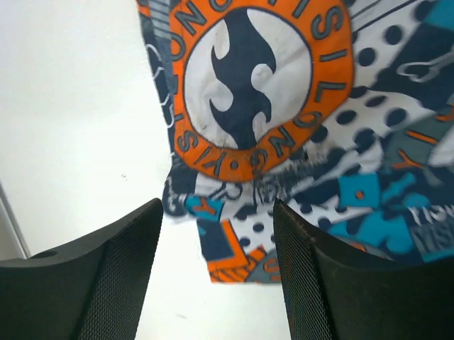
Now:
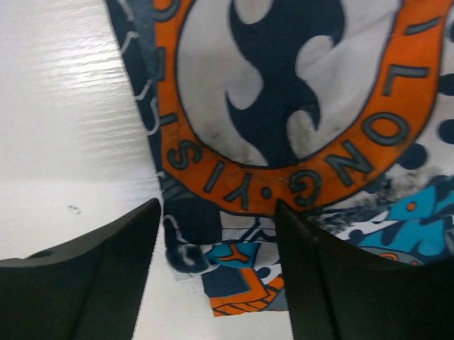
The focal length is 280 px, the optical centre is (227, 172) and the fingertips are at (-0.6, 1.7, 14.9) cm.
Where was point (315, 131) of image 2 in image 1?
[266, 123]
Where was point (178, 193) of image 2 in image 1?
[180, 165]
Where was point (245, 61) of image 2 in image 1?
[219, 81]
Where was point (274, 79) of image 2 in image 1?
[241, 94]
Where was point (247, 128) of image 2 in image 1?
[226, 123]
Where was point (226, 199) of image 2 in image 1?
[204, 166]
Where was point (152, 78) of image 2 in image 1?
[170, 92]
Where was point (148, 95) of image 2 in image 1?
[168, 103]
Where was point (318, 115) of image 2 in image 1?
[270, 114]
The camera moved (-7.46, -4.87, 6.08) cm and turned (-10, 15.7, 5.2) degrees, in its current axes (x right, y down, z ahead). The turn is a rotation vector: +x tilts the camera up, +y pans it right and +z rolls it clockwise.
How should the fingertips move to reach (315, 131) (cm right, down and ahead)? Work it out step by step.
Same point in image 1: (266, 123)
Lens distortion: small
With the camera's turn undone = (266, 123) rotated by (10, -15.7, -5.2) degrees = (182, 70)
Shift in x = 182 - 315 = -133 px
Pixels from centre = 182 - 227 = -45 px
Depth = (focal length × move right - pixels from centre × move ahead) / shift = (280 × (-7.46) - (-45) × 6.08) / (-133) = (-2088.8 - (-273.6)) / (-133) = -1815.2 / (-133) = 13.6 cm
Right of the camera = (x - centre x) × depth / focal length = (315 - 227) × 13.6 / 280 = 4.3 cm
Down from the camera = (y - centre y) × depth / focal length = (131 - 172) × 13.6 / 280 = -2.0 cm
Offset = (right, down, depth) - fingertips = (4.3, -2.0, 13.6) - (-0.6, 1.7, 14.9) = (4.9, -3.7, -1.3) cm
Between the fingers? no
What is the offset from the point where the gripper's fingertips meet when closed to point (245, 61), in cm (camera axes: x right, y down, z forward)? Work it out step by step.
Same point in image 1: (219, 81)
Lens distortion: small
With the camera's turn undone = (219, 81) rotated by (10, -15.7, -5.2) degrees = (124, 21)
Shift in x = 124 - 245 = -121 px
Pixels from centre = 124 - 227 = -103 px
Depth = (focal length × move right - pixels from centre × move ahead) / shift = (280 × (-7.46) - (-103) × 6.08) / (-121) = (-2088.8 - (-626.24)) / (-121) = -1462.56 / (-121) = 12.1 cm
Right of the camera = (x - centre x) × depth / focal length = (245 - 227) × 12.1 / 280 = 0.8 cm
Down from the camera = (y - centre y) × depth / focal length = (61 - 172) × 12.1 / 280 = -4.8 cm
Offset = (right, down, depth) - fingertips = (0.8, -4.8, 12.1) - (-0.6, 1.7, 14.9) = (1.4, -6.5, -2.8) cm
Between the fingers? no
